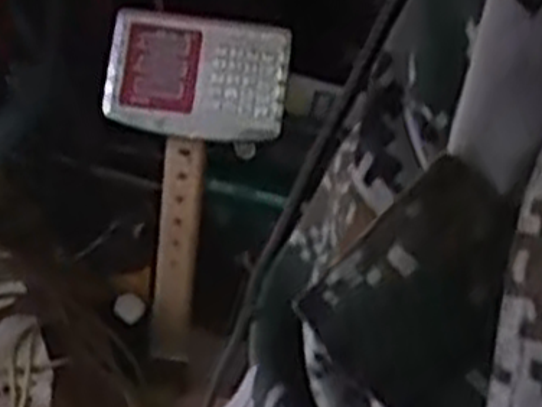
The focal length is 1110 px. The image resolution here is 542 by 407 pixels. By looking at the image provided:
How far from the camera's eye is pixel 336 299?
30.0cm

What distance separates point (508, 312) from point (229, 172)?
1.587 metres

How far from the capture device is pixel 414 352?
0.298 m

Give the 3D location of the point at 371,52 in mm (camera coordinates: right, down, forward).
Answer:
(30, -46, 340)

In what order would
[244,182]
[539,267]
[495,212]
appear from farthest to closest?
[244,182], [495,212], [539,267]

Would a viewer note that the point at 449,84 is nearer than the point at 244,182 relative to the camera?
Yes

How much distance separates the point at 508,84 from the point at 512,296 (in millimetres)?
53

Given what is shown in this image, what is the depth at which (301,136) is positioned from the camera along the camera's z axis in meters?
1.959

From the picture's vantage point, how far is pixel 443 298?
0.957 feet

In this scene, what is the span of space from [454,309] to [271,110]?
1210 mm

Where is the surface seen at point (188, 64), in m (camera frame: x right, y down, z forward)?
(-0.111, -0.186, 1.488)

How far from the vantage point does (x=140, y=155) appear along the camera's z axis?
6.935 feet

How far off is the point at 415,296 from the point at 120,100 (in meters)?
1.202

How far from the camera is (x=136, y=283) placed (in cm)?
168.8

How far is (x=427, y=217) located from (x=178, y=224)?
1.324 meters

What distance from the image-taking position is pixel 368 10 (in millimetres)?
1855

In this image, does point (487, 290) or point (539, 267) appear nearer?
point (539, 267)

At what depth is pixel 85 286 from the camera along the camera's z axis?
1.615 metres

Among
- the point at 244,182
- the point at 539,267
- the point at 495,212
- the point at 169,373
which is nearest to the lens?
the point at 539,267

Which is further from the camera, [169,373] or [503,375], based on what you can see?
[169,373]

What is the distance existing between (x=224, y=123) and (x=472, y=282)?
1217mm

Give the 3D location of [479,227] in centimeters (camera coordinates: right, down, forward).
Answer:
(5.3, 0.6, 28.6)

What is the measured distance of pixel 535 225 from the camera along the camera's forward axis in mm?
265
